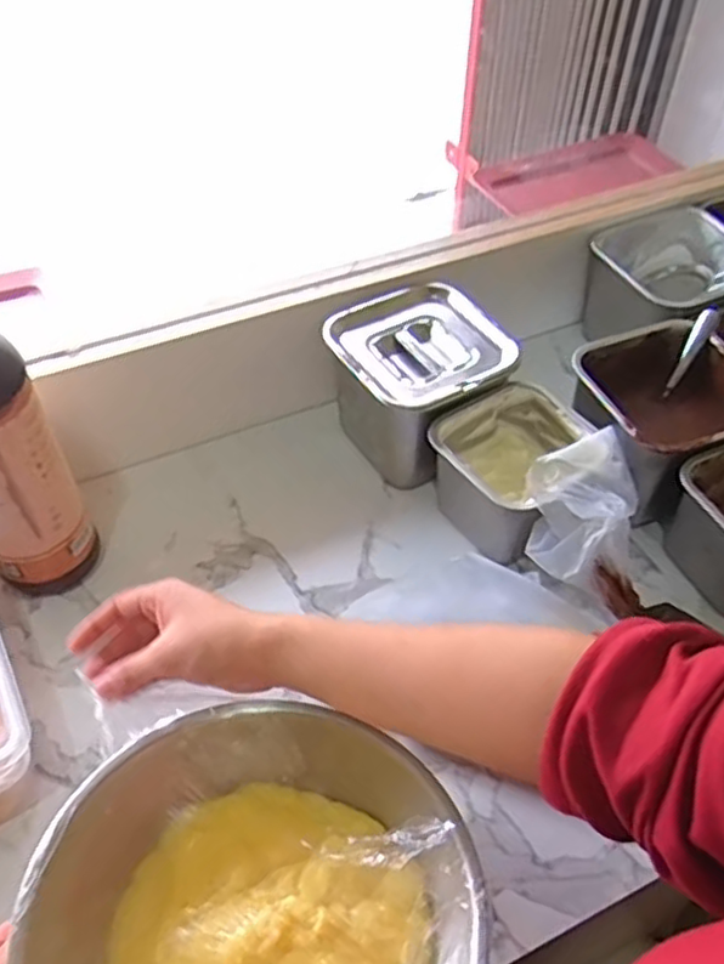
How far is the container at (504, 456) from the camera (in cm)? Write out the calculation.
Edge pixels: (537, 387), (457, 531)
Actual size: about 13.9 cm
Size in pixels = sqrt((537 - 457)^2 + (531 - 387)^2) = 165 px
Focal length: about 780 px
Depth = focal length * actual size / size in pixels = 780 * 13.9 / 165 = 65.7 cm
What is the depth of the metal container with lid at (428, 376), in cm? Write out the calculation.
Edge pixels: (474, 303), (347, 438)
Actual size: about 16.9 cm
Size in pixels = sqrt((474 - 347)^2 + (438 - 303)^2) = 185 px
Depth = focal length * actual size / size in pixels = 780 * 16.9 / 185 = 71.3 cm
